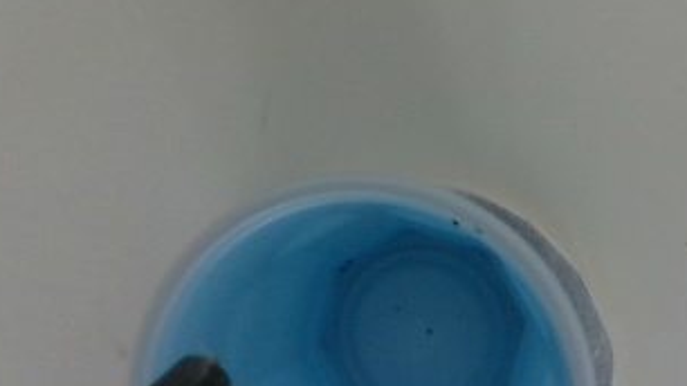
### How far back from the lens is pixel <149, 135> (centimetres)?
The distance between the lens and pixel <149, 135> is 24.3 centimetres.

### How far from the camera would you say pixel <133, 102> is (centimetres)?
The camera's distance to pixel <133, 102> comes out to 24.4 centimetres.

### What's nearer the camera in this picture, pixel <28, 48> or pixel <656, 162>?
In this photo, of pixel <28, 48> and pixel <656, 162>, the one closer to the camera is pixel <656, 162>.

### If I'm looking through this camera, how far away is pixel <510, 10> (centimetres)?
Measured from the camera, pixel <510, 10> is 22.1 centimetres away.

### Along the viewing direction, how far away is pixel <515, 375> (centimetres)?
The camera's distance to pixel <515, 375> comes out to 22.9 centimetres.

### Kindly provide the distance between pixel <510, 10> and pixel <468, 21>. [centimetres]
Pixel <510, 10> and pixel <468, 21> sit about 1.0 centimetres from each other.

### Looking at this photo, what's the depth of pixel <468, 21> (centimetres)?
Pixel <468, 21> appears at a camera distance of 22.4 centimetres.

### Quick check: how far is pixel <656, 162> from pixel <515, 375> (centimetres)?
Pixel <656, 162> and pixel <515, 375> are 5.8 centimetres apart.

